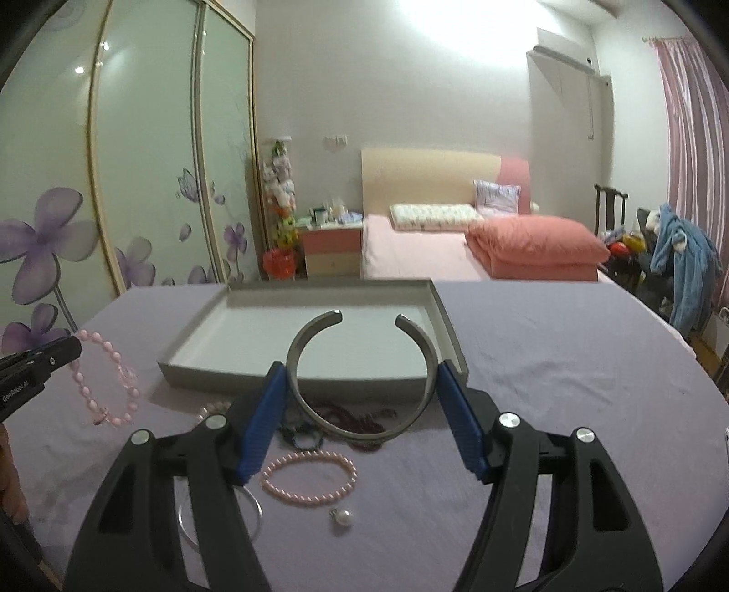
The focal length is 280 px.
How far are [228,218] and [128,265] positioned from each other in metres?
0.95

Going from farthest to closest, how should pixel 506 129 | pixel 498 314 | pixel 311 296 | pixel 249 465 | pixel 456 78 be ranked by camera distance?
pixel 506 129 > pixel 456 78 > pixel 311 296 > pixel 498 314 > pixel 249 465

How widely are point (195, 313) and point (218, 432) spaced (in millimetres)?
415

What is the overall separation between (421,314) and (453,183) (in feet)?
6.60

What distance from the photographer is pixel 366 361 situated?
0.30 m

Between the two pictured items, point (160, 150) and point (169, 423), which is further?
point (160, 150)

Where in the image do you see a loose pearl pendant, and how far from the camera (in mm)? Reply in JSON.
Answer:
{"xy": [343, 518], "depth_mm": 145}

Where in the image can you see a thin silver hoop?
(253, 510)

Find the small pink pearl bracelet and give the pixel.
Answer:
(310, 478)

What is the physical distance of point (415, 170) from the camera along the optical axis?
2015 mm

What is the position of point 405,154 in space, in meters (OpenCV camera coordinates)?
(0.329, -1.113, 1.972)

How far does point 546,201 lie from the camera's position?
209.2cm

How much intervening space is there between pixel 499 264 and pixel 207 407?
1.23 m

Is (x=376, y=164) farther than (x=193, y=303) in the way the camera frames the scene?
Yes

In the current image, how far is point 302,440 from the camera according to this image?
0.21 meters

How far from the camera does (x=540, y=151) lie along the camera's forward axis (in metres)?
1.90

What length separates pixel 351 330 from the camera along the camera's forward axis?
1.153ft

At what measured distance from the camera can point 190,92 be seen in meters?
1.01

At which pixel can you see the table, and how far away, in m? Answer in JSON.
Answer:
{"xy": [570, 364], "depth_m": 0.261}

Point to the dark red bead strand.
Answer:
(351, 417)

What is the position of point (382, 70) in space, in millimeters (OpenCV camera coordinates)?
(152, -1814, 1692)

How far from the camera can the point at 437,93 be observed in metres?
1.76
